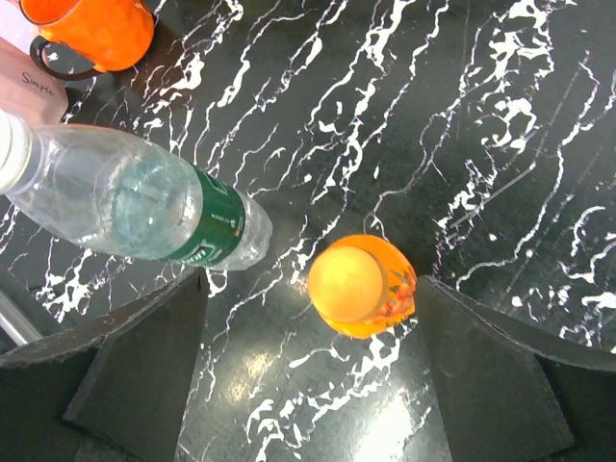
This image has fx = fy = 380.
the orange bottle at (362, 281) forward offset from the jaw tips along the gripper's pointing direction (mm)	19
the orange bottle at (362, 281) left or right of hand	right
